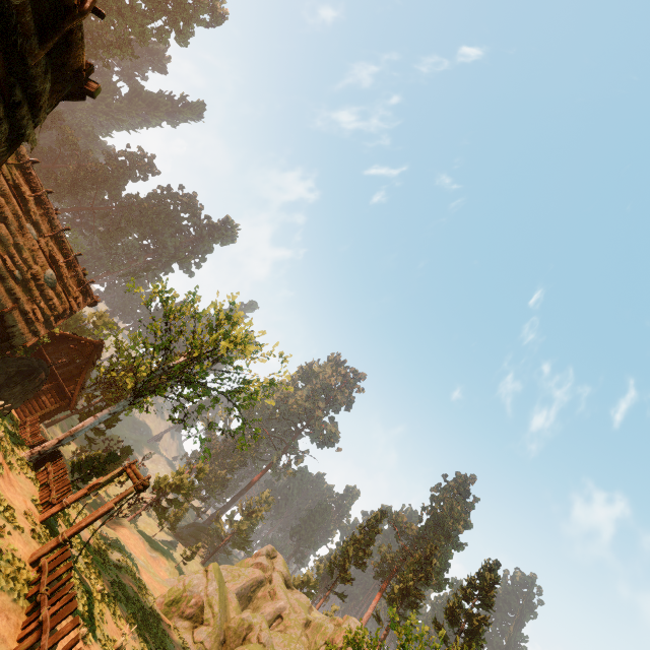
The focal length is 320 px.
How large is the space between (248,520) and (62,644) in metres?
60.8

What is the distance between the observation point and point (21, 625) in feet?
27.3

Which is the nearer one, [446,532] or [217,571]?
[217,571]

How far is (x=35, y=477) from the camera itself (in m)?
16.4

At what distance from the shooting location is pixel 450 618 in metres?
35.5

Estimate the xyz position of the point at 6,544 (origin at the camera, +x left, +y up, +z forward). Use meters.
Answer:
(9.65, -6.67, 9.85)

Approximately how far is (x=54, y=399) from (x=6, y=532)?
23.5 metres

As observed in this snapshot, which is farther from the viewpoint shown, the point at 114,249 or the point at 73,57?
the point at 114,249

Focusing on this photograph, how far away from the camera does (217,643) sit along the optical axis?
2642 cm

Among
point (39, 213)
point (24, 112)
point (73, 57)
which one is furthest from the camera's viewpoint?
point (39, 213)

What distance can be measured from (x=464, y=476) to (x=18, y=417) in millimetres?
75866

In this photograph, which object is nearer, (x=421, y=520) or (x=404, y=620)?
(x=404, y=620)

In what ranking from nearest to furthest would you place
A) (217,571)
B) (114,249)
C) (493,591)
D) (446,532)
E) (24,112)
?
(24,112), (217,571), (493,591), (446,532), (114,249)

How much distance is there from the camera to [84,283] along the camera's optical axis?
22.5 meters

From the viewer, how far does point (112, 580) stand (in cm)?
2020

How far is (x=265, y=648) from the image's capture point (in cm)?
2686

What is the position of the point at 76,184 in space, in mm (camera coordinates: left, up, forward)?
(47921, 27145, 62719)

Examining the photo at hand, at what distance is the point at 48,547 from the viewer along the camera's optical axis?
10.5 metres

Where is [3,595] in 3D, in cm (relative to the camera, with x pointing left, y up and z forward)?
(836, -704, 845)

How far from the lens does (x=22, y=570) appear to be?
9.68 m

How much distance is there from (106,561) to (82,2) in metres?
33.5

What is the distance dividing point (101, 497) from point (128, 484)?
1764cm

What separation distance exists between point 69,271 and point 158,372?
344 inches
